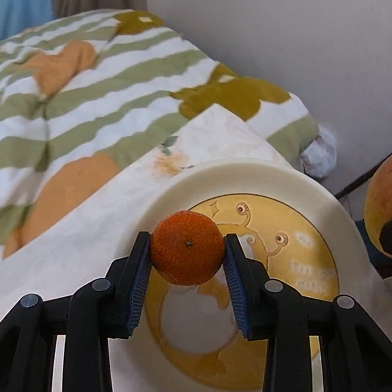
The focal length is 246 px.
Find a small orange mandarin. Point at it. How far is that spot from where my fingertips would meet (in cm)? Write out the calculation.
Where the fingertips would meet: pixel (188, 241), depth ≈ 13.1 cm
Small orange mandarin: pixel (187, 252), depth ≈ 9.7 cm
Ahead = object depth - fingertip depth = 9.7 - 13.1 = -3.4 cm
Right of the fingertips ≈ 0.0 cm
Down from the fingertips ≈ -0.4 cm
Total distance = √(ahead² + right² + down²) = √((-3.4)² + 0.0² + (-0.4)²) = 3.4 cm
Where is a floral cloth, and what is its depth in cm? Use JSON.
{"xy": [71, 252], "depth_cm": 17.2}
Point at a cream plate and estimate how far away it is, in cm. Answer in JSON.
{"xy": [270, 180], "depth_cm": 20.1}
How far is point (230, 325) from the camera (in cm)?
15.1
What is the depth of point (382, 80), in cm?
42.8
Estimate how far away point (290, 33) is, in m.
0.568
